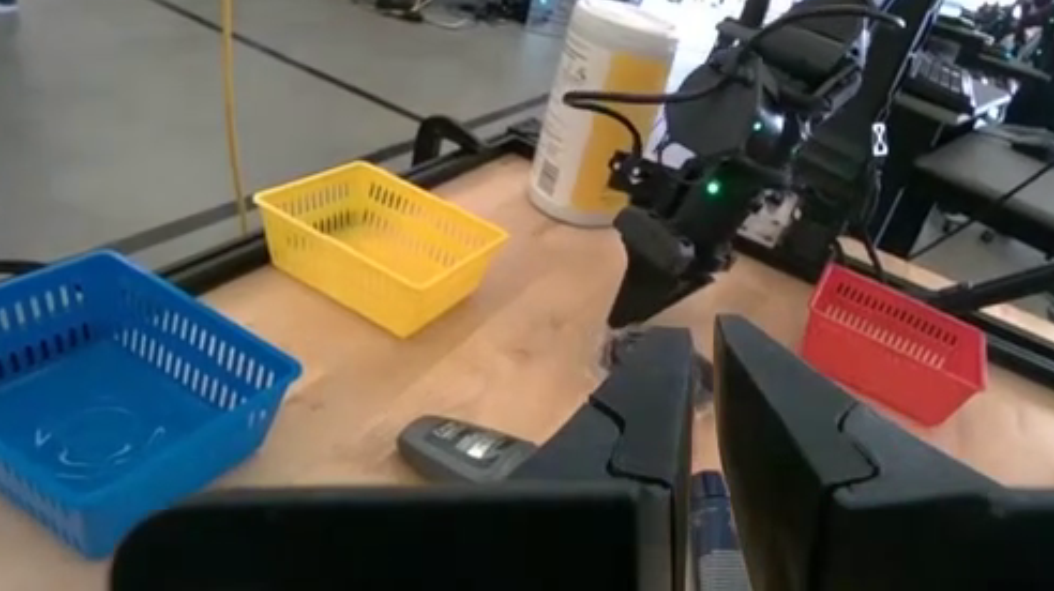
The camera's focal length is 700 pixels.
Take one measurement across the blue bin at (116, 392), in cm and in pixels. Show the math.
Real size ≈ 12.6 cm
Edges: (21, 506), (158, 279)
Apparent size = √((158 - 21)² + (506 - 279)²) = 265 px
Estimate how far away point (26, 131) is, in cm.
211.1
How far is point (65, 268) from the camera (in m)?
0.371
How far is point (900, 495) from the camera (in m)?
0.055
